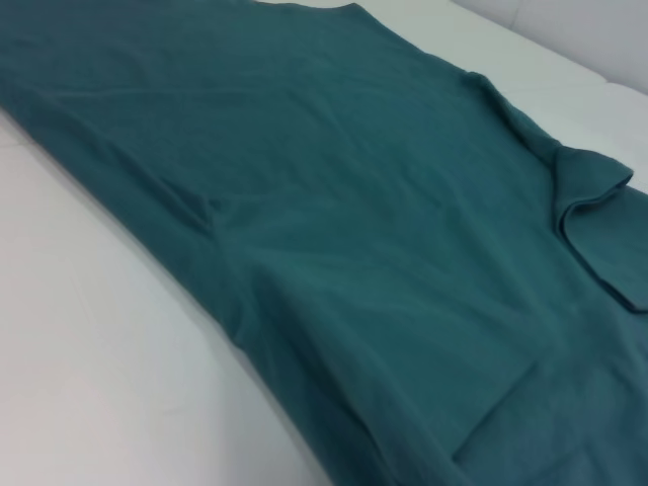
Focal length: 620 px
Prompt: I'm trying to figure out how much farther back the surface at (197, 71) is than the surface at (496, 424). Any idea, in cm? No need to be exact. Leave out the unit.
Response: 26

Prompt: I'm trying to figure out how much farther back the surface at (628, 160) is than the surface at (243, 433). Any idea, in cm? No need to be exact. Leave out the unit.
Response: 38

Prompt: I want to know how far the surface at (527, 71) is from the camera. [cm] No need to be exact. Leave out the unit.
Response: 82

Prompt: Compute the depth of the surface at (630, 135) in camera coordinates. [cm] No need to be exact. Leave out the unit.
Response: 70

